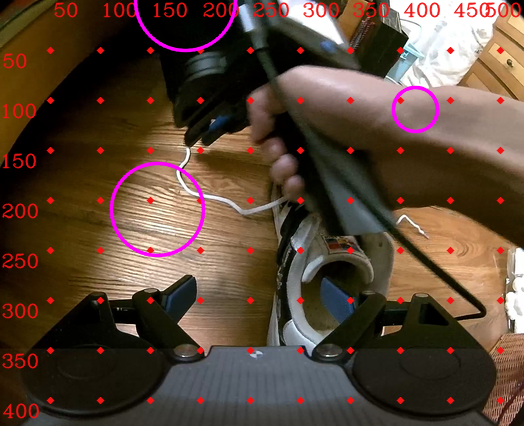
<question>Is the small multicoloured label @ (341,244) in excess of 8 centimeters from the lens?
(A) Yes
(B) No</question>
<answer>A</answer>
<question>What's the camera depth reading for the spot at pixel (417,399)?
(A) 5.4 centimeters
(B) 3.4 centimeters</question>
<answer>B</answer>
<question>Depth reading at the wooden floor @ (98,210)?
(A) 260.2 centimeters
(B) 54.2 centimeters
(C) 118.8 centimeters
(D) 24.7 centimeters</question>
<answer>D</answer>
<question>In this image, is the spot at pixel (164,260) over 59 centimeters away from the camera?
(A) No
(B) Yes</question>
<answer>A</answer>
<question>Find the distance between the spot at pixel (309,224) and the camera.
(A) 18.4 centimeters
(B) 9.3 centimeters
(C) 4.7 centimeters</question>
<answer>A</answer>
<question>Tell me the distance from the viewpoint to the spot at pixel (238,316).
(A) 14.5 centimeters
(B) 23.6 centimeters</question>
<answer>B</answer>
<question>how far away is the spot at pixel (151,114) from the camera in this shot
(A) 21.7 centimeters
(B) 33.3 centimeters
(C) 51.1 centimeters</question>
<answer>B</answer>
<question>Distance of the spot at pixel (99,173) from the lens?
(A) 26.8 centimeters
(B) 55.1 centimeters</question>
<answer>A</answer>
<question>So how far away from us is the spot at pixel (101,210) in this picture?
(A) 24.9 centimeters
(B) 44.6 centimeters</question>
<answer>A</answer>
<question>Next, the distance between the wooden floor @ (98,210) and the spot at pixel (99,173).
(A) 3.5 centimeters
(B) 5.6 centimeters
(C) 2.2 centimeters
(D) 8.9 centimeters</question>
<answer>B</answer>
